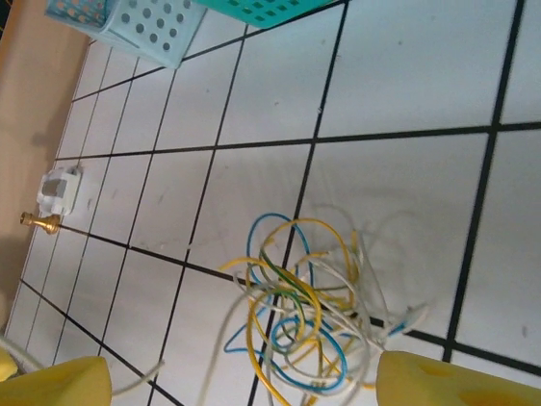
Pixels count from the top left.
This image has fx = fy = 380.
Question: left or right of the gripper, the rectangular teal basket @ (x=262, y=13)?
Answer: right

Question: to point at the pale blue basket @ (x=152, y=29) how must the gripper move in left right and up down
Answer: left: 7.8 centimetres; up: 8.7 centimetres

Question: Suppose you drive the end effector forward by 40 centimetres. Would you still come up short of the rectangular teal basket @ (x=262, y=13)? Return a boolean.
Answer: false

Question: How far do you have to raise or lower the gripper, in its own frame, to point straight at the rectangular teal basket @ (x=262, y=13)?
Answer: up: 9.4 centimetres

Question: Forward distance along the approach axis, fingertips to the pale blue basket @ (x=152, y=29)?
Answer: ~33.5 centimetres

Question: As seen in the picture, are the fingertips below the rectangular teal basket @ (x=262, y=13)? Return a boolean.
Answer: true

